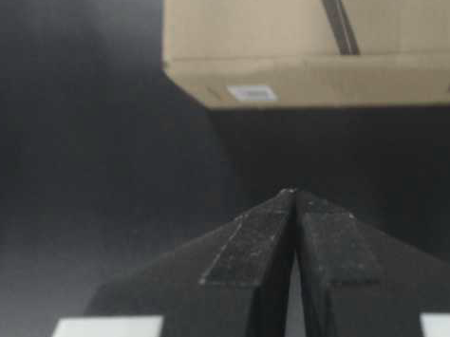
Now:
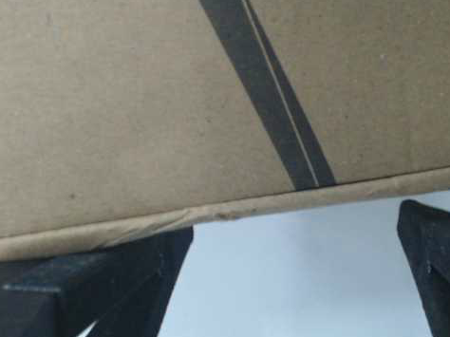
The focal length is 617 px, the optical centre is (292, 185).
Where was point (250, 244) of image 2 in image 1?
out of view
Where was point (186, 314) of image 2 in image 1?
out of view
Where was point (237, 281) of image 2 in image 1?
out of view
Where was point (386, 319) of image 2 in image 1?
out of view
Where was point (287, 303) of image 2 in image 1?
out of view
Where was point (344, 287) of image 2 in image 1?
out of view
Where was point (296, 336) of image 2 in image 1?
out of view
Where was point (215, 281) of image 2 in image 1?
out of view
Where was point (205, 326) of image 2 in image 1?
out of view
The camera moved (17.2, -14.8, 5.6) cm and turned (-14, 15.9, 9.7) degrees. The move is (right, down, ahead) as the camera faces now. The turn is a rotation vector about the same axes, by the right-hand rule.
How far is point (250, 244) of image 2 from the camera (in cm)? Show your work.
Same point in image 1: out of view, so can't triangulate
Depth ~ 27.2 cm
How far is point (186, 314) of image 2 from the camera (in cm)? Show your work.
Same point in image 1: out of view, so can't triangulate
Depth ~ 27.4 cm
